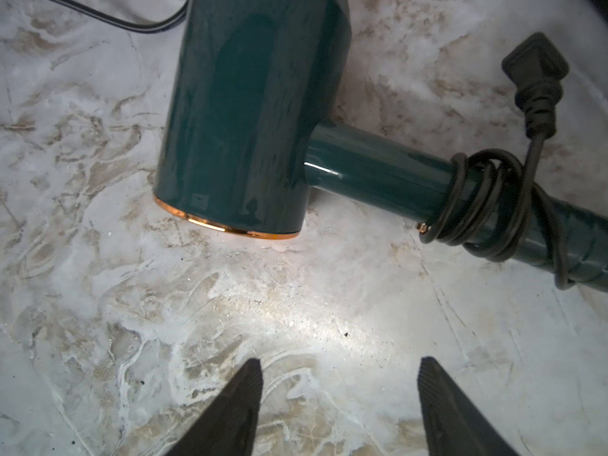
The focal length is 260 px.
Operator: Compute the lateral displacement of the plug located at 534,65 from the center of the fingertips.
Robot: 9.1 centimetres to the right
Operator: How far ahead of your fingertips is the plug located at 534,65, counting only the way the gripper faces?
Robot: 7.9 centimetres
